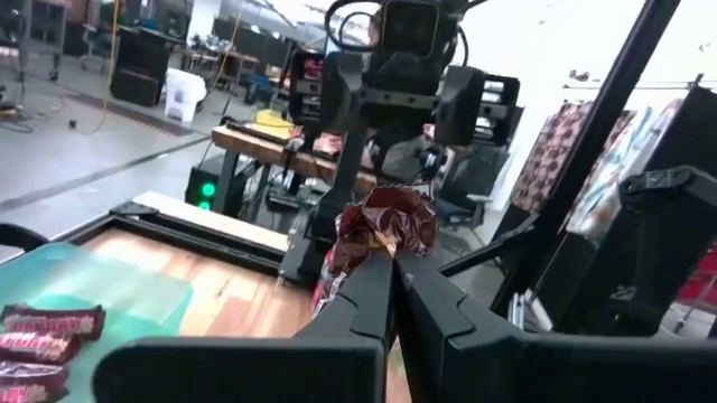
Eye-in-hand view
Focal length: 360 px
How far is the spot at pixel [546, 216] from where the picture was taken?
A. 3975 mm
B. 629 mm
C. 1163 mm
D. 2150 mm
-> B
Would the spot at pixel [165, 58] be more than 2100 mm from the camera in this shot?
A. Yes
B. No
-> A
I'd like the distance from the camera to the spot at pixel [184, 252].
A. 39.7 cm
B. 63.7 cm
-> B
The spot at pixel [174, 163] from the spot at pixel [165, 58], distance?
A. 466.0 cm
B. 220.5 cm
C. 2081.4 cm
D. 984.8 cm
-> B
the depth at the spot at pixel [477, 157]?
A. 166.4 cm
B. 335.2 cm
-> B
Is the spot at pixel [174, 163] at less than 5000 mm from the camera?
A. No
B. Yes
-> B
